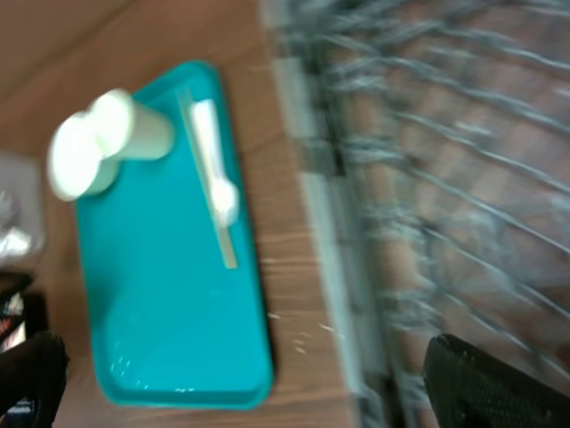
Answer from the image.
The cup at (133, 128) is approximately 9.4 cm in width.
